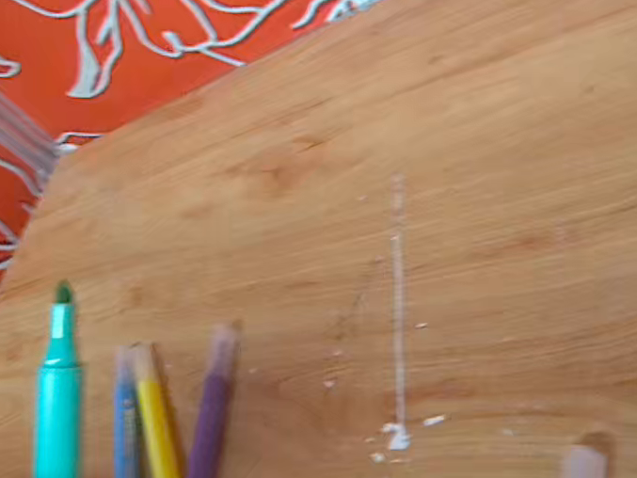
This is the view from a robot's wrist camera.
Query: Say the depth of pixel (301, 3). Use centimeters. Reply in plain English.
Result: Its depth is about 61.2 cm.
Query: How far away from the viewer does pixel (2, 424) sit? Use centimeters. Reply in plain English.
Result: Estimated at 55.8 cm.
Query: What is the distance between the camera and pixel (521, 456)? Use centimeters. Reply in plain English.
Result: About 28.5 cm.
